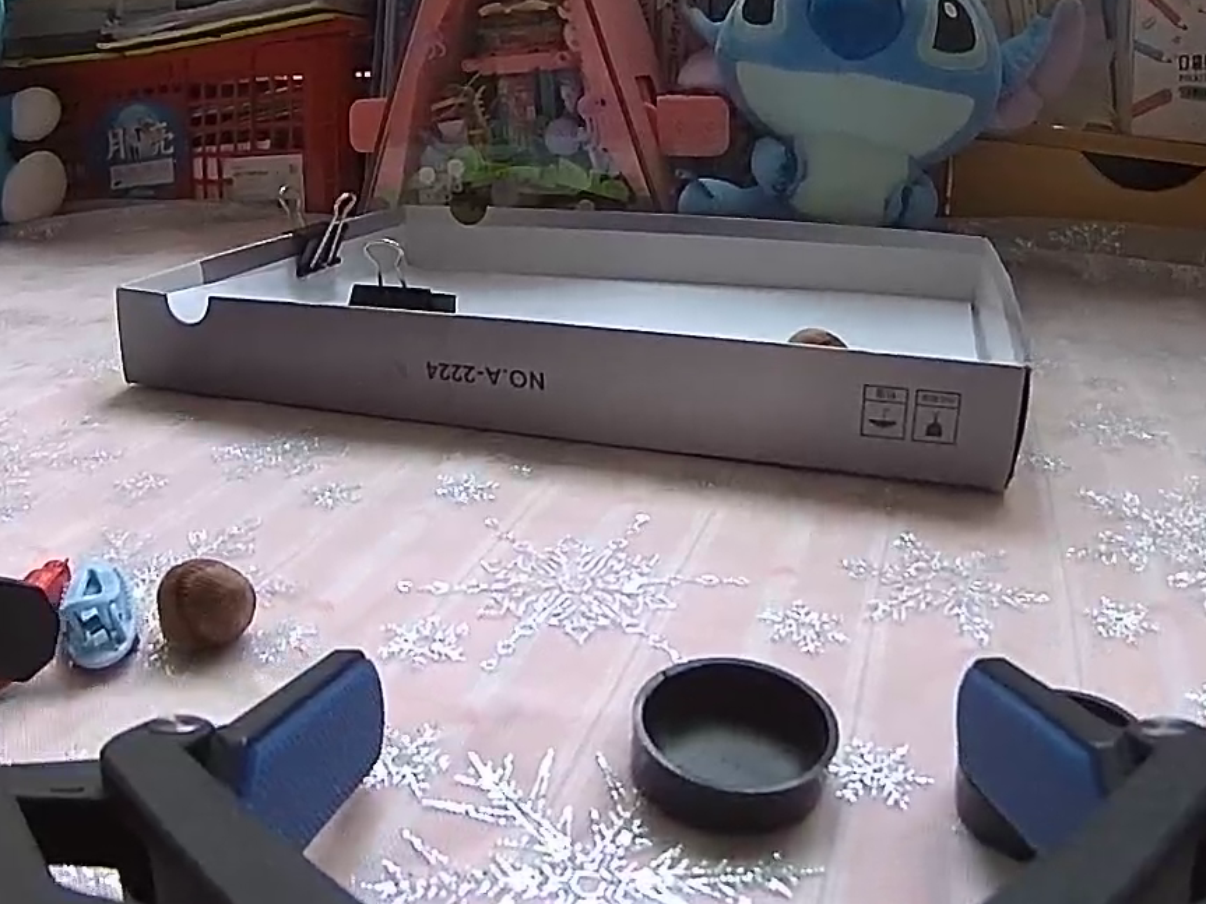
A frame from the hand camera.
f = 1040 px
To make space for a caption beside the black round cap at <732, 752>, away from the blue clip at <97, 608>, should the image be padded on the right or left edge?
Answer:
right
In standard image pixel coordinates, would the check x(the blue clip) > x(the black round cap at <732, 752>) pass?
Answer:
no
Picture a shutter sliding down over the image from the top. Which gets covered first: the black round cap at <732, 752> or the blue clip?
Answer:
the blue clip
